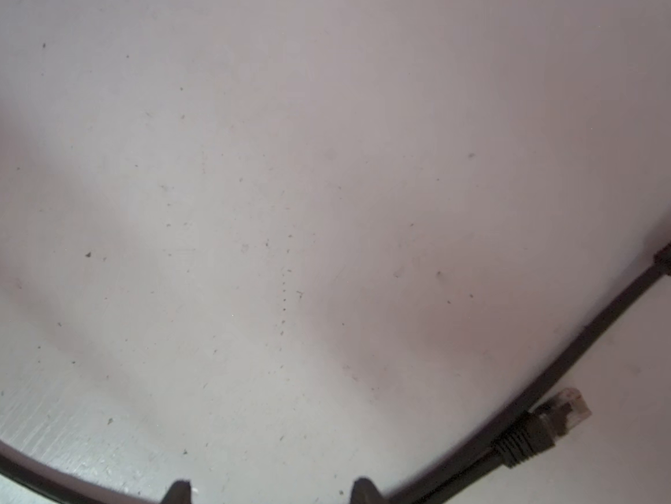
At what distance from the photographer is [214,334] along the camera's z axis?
0.17 metres

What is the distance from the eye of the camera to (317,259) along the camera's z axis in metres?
0.18

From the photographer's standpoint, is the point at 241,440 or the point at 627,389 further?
the point at 627,389

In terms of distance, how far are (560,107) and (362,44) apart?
99 millimetres

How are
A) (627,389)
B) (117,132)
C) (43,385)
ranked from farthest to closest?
(627,389) > (117,132) > (43,385)

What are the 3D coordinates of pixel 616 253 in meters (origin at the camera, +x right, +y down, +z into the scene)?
(0.127, 0.002, 0.207)

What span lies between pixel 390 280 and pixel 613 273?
0.10 meters

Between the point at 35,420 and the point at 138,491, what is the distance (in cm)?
5.5

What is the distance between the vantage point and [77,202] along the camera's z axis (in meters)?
0.16

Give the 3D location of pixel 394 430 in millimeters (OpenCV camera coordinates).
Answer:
(25, 75, 177)

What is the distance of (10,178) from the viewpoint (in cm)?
16.0

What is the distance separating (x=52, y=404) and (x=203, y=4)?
0.19 m

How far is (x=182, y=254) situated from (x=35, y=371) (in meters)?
0.08

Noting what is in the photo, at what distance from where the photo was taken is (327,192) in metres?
0.19

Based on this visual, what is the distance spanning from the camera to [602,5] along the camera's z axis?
22.5cm

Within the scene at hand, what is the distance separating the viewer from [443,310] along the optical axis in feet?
0.62

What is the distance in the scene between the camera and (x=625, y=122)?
0.714ft

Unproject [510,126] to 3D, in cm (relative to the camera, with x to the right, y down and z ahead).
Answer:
(8.0, -5.5, 20.7)

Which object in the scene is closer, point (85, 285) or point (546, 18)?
point (85, 285)

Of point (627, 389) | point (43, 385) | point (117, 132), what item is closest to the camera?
point (43, 385)

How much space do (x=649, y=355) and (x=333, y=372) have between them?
14.4 cm

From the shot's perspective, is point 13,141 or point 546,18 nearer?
point 13,141

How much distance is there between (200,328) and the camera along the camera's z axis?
0.547 ft
